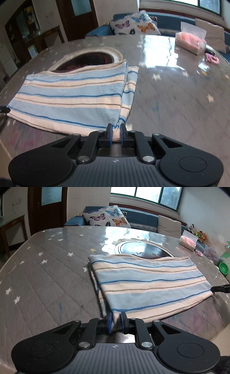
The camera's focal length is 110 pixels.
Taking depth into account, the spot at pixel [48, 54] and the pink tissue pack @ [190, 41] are 0.745 m apart.
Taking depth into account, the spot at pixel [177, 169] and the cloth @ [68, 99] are 0.220 m apart.
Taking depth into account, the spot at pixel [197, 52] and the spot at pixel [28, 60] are 4.453 m apart.
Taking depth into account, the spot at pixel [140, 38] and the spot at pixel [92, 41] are 0.256 m apart.
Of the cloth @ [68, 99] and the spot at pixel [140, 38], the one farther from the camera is the spot at pixel [140, 38].
